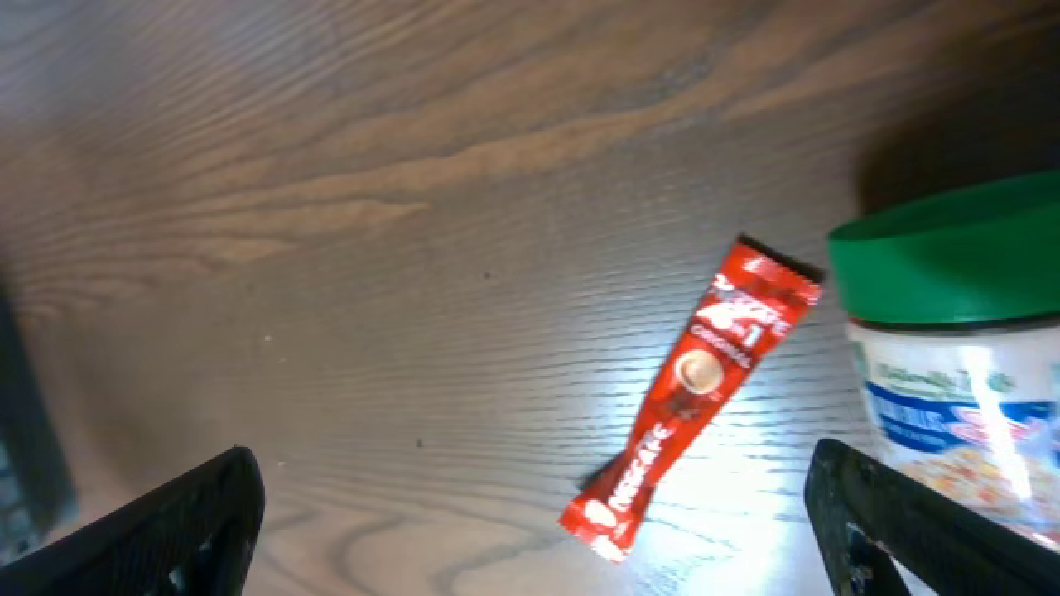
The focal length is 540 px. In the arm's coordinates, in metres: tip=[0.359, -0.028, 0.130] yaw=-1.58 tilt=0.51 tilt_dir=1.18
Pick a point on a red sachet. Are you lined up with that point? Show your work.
Red sachet: pixel (759, 297)
Going straight down, the gripper lands at: (688, 307)
Error right in the image ≈ 0.027 m
Error up in the image ≈ 0.009 m
Image right, in the arm's axes = (cos(yaw), sin(yaw)) = (cos(-1.58), sin(-1.58)) = (-0.009, -1.000)
Image up, in the arm's axes = (-sin(yaw), cos(yaw)) = (1.000, -0.009)
Move = error right · image right + error up · image up = 0.027 · (-0.009, -1.000) + 0.009 · (1.000, -0.009) = (0.009, -0.027) m
Goal = tip + move = (0.359, -0.028) + (0.009, -0.027) = (0.368, -0.055) m
Distance to move = √(0.009² + (-0.027)²) = 0.028 m
Lined up (within 0.02 m)? 0.028 ≥ 0.02, so no
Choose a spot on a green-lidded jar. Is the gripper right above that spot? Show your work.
Green-lidded jar: pixel (944, 262)
Going straight down, the gripper lands at: (688, 307)
Error right in the image ≈ 0.068 m
Error up in the image ≈ 0.035 m
Image right, in the arm's axes = (cos(yaw), sin(yaw)) = (cos(-1.58), sin(-1.58)) = (-0.009, -1.000)
Image up, in the arm's axes = (-sin(yaw), cos(yaw)) = (1.000, -0.009)
Move = error right · image right + error up · image up = 0.068 · (-0.009, -1.000) + 0.035 · (1.000, -0.009) = (0.034, -0.068) m
Goal = tip + move = (0.359, -0.028) + (0.034, -0.068) = (0.393, -0.096) m
Distance to move = √(0.034² + (-0.068)²) = 0.076 m
Lined up (within 0.02 m)? 0.076 ≥ 0.02, so no
